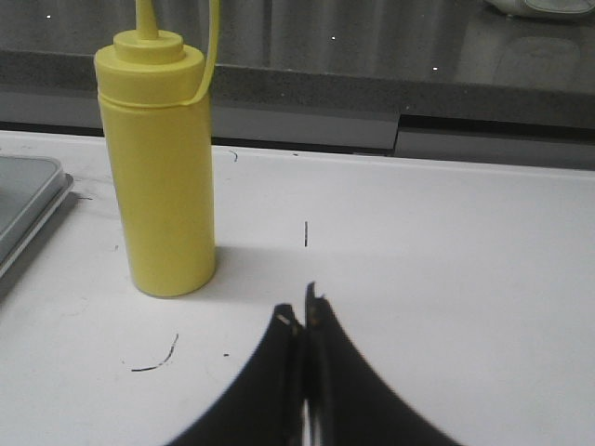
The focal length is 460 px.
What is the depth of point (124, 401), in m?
0.26
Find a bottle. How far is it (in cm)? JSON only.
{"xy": [153, 78], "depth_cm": 23.7}
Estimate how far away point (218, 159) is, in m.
0.51
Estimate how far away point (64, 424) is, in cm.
24.5
